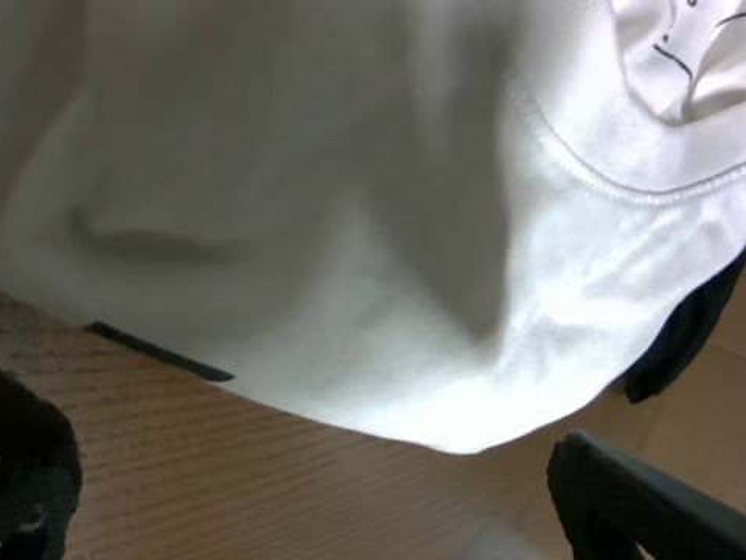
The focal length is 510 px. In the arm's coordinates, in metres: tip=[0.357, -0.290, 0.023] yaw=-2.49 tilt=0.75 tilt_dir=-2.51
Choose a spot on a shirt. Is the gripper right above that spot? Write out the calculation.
Shirt: at (328, 218)
Where the gripper would land: (214, 378)
Gap right in the image: about 0.007 m
Gap up in the image: about 0.045 m
Image right, in the arm's axes = (cos(yaw), sin(yaw)) = (cos(-2.49), sin(-2.49)) = (-0.795, -0.606)
Image up, in the arm's axes = (-sin(yaw), cos(yaw)) = (0.606, -0.795)
Move = gap right * image right + gap up * image up = 0.007 * (-0.795, -0.606) + 0.045 * (0.606, -0.795) = (0.022, -0.040) m
New position = tip + move = (0.357, -0.290) + (0.022, -0.040) = (0.379, -0.330) m
Distance to move = sqrt(0.022^2 + (-0.040)^2) = 0.046 m
Lined up (within 0.02 m)? 0.046 >= 0.02, so no
